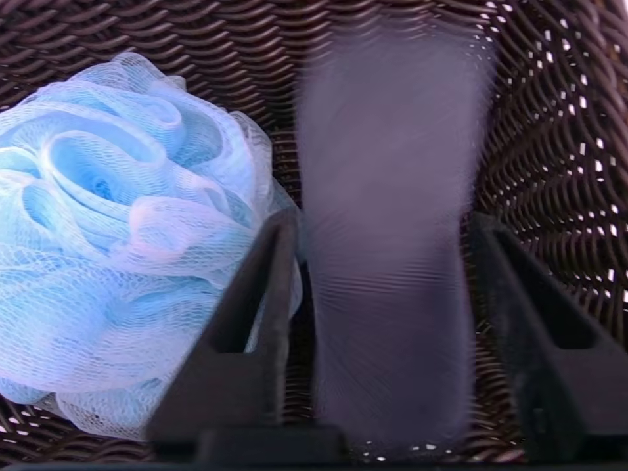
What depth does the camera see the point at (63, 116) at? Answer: Roughly 13.2cm.
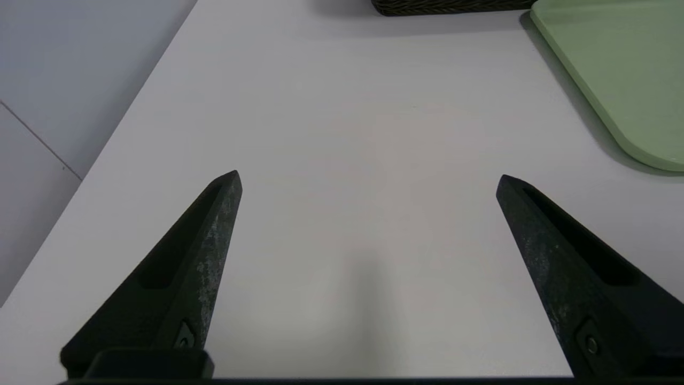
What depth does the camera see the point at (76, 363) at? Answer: Roughly 6.0cm.
